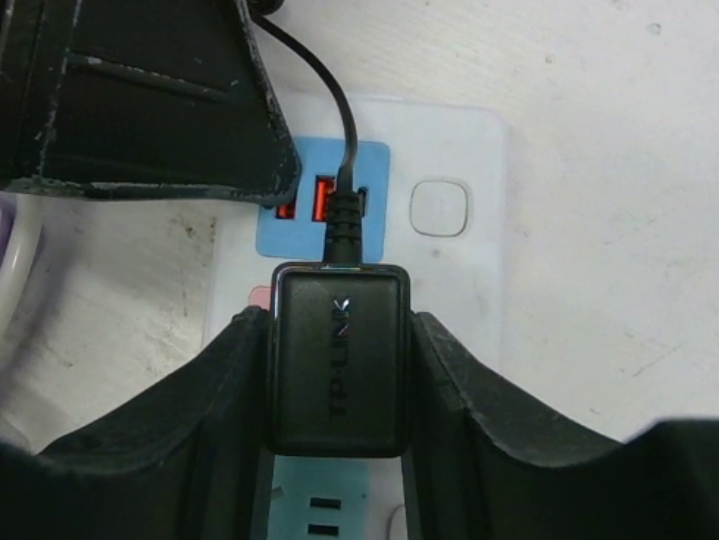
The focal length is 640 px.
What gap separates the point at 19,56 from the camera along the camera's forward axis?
0.094m

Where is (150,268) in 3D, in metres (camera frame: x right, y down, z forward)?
(-0.065, -0.001, 0.198)

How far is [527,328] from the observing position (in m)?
0.197

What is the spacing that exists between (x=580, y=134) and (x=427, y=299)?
88 mm

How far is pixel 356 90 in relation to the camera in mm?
208

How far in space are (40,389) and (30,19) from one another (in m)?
0.132

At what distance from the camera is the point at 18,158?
0.327ft

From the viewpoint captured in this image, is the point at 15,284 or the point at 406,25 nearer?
the point at 15,284

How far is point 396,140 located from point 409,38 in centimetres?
6.0

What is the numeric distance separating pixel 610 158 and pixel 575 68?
0.033m

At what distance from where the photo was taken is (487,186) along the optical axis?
0.541ft

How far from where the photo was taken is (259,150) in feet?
0.505

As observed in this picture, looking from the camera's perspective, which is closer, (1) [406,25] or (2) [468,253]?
(2) [468,253]

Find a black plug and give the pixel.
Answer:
(337, 355)

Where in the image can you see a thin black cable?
(350, 140)

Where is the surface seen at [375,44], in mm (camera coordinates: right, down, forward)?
(5, -75, 211)

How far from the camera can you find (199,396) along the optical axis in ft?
0.300

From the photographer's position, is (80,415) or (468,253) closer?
(468,253)

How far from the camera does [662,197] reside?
205 mm
